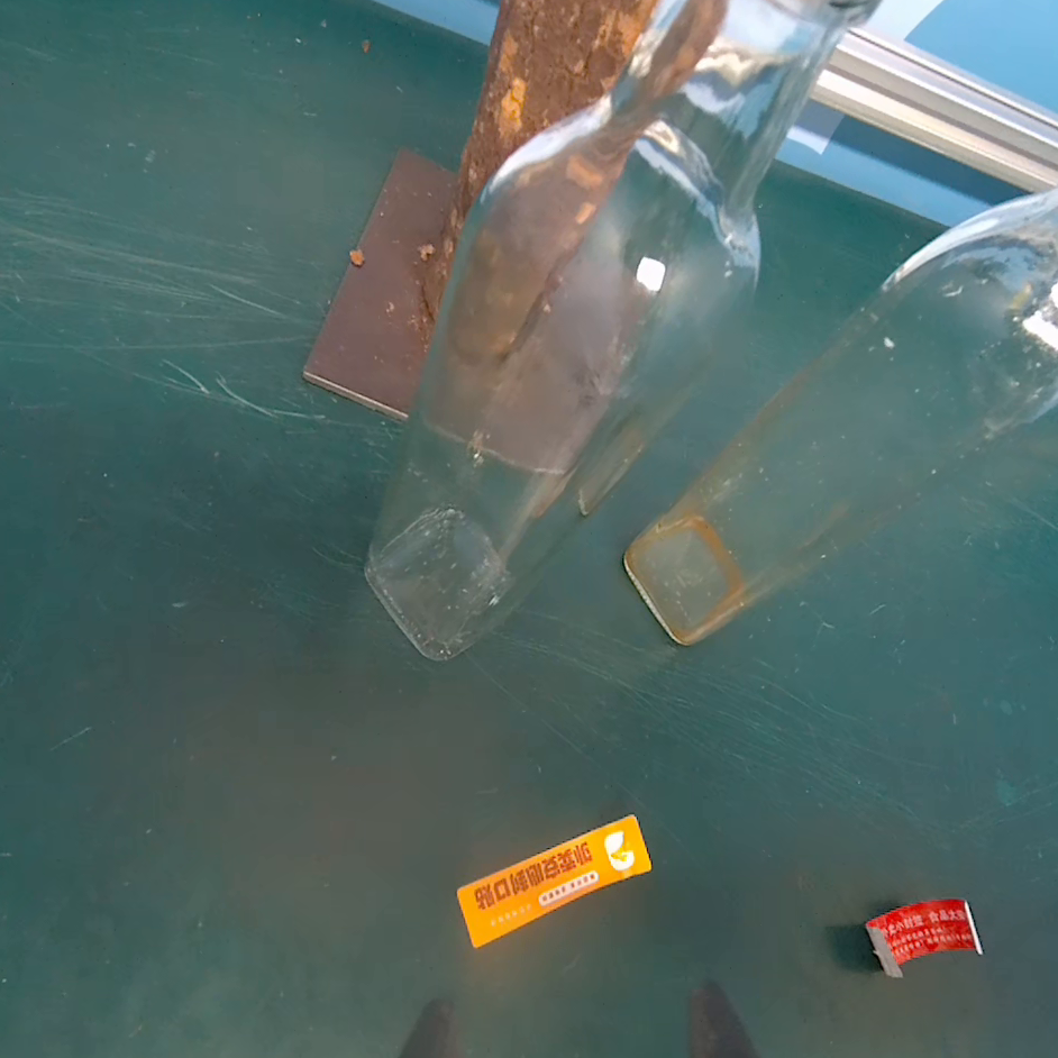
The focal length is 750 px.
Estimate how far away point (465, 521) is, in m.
0.22
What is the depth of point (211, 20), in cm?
36.9
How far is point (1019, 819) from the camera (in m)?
0.39
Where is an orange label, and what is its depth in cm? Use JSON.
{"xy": [510, 899], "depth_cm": 28.6}
